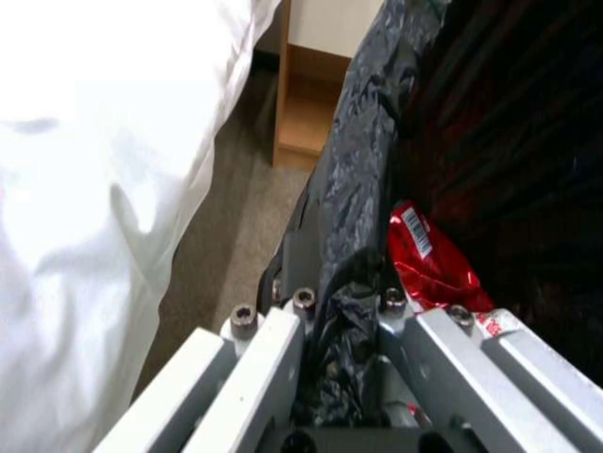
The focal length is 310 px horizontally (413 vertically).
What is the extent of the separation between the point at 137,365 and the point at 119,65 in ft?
0.50

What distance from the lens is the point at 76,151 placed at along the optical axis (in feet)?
0.49

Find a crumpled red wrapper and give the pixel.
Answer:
[433,263]

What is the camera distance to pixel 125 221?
17.9 cm

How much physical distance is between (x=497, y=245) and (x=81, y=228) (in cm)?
25.7

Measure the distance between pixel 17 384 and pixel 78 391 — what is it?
0.03 metres

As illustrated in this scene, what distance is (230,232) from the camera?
2.401 feet

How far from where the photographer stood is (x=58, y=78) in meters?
0.14

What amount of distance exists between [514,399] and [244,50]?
0.40 m

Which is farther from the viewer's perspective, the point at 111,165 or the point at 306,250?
the point at 111,165

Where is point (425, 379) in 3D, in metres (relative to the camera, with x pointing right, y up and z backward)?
(0.033, -0.031, -0.083)

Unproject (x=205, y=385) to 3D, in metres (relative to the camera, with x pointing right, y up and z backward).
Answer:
(-0.024, -0.030, -0.076)

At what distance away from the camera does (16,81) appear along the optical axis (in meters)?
0.12

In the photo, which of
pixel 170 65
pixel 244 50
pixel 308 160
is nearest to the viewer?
pixel 170 65

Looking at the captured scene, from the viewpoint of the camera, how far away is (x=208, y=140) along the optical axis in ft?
0.93

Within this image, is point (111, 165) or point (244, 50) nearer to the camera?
point (111, 165)

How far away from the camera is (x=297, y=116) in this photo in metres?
0.87

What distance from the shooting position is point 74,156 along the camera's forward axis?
0.15 m
